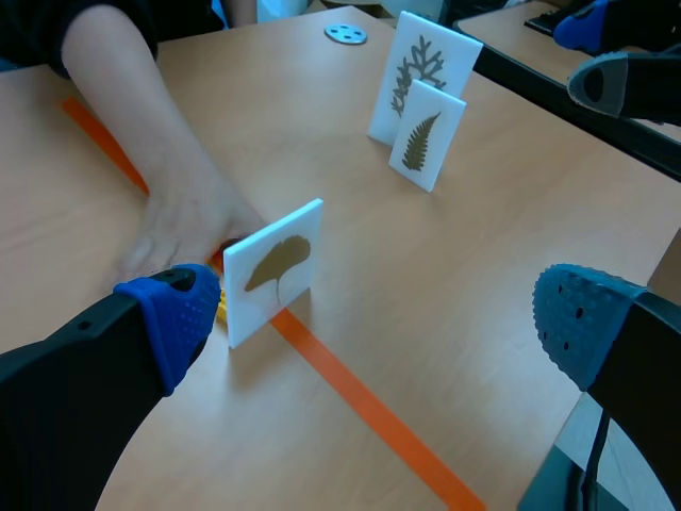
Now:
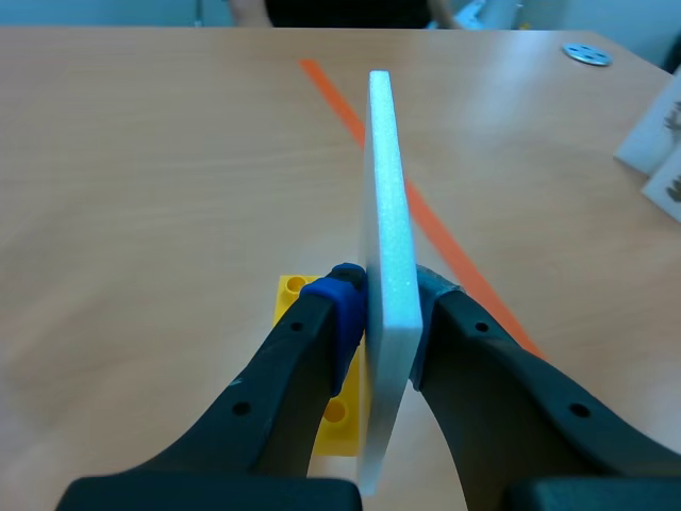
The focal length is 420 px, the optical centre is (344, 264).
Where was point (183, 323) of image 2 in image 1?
out of view
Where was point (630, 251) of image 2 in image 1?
[379, 221]
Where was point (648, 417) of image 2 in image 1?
[388, 352]
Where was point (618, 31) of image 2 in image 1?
out of view
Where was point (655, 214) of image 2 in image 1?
[400, 181]
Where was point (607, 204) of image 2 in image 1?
[361, 184]
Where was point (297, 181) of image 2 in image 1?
[80, 242]
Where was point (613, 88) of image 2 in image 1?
[368, 66]
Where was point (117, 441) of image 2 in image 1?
out of view
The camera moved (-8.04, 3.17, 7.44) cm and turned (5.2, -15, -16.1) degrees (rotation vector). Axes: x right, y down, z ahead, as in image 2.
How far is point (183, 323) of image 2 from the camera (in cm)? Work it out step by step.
Same point in image 1: out of view, so can't triangulate
Depth ~ 23.1 cm
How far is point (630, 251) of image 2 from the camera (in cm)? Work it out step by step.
Same point in image 1: (379, 221)
Lens distortion: small
Corrected for the turn = (379, 221) rotated by (-5.2, 15, 16.1) degrees = (499, 286)
Parallax in x = 499 - 630 = -131 px
Pixels from centre = 499 - 344 = 155 px
Depth = (focal length * move right - pixels from centre * move ahead) / parallax = (420 * (-8.04) - 155 * 7.44) / (-131) = (-3376.8 - 1153.2) / (-131) = -4530 / (-131) = 34.6 cm
